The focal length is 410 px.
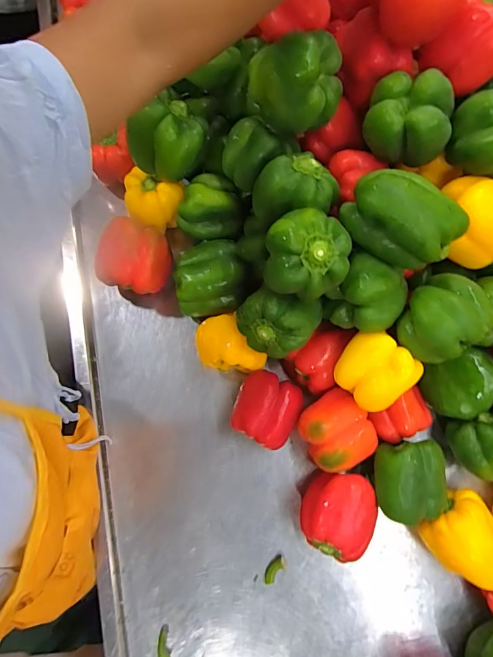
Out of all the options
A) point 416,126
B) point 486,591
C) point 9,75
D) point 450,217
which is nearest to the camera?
point 9,75

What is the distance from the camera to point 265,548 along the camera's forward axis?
0.54m

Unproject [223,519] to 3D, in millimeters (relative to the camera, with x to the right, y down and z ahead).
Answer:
(-31, 256, 544)

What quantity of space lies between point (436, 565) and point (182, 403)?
1.322 ft

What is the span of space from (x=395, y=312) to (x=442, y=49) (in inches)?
11.51

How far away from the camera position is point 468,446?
1.652ft

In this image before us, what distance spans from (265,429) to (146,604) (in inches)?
10.69

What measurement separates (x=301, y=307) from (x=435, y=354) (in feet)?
0.51

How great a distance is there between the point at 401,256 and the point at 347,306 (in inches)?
3.15

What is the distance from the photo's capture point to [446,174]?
49.6cm

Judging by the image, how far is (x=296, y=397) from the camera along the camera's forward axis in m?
0.53

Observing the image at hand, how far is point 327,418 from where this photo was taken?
0.50 m

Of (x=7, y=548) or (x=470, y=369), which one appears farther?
(x=470, y=369)

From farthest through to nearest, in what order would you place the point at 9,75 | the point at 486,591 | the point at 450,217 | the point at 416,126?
the point at 486,591 > the point at 416,126 > the point at 450,217 > the point at 9,75

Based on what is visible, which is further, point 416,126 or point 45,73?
point 416,126

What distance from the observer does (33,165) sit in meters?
0.25

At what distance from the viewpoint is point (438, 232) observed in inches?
15.58

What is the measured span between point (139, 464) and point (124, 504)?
53 millimetres

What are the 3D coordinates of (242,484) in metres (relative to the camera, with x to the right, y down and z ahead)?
(-0.005, 0.212, 0.551)

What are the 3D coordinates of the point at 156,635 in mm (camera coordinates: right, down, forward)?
(-112, 381, 504)

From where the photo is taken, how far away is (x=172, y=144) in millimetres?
500

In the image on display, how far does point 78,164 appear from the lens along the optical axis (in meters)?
0.28
